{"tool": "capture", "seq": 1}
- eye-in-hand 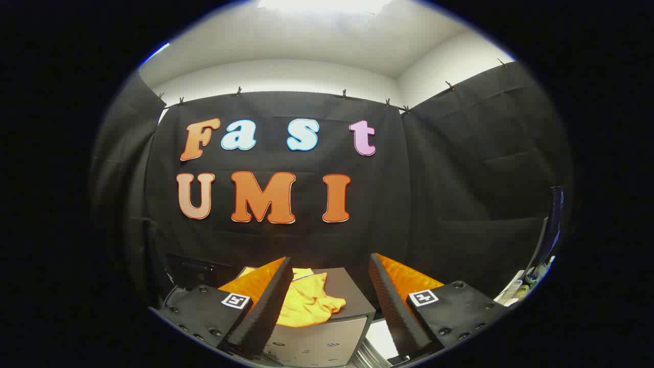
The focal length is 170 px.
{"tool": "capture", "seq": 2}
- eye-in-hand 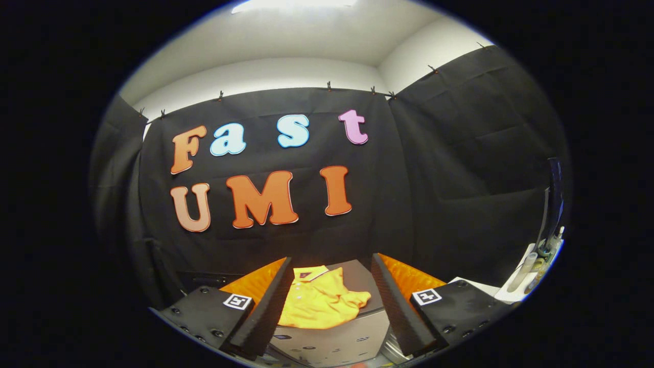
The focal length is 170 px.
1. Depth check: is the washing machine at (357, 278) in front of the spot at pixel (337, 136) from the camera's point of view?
Yes.
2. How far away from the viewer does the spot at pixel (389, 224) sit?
Approximately 1.046 m.
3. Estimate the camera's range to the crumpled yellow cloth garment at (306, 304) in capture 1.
Approximately 0.361 m.
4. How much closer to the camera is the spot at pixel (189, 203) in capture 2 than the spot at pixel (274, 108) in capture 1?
0.269 m.
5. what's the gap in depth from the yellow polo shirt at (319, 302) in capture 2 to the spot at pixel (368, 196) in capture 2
Approximately 0.655 m.
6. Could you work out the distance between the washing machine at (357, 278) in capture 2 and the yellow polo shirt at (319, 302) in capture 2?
Approximately 0.173 m.
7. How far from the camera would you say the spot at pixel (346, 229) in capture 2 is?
Approximately 0.963 m.
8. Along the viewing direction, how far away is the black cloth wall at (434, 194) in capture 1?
Approximately 0.933 m.
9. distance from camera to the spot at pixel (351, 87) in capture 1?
Approximately 1.451 m.
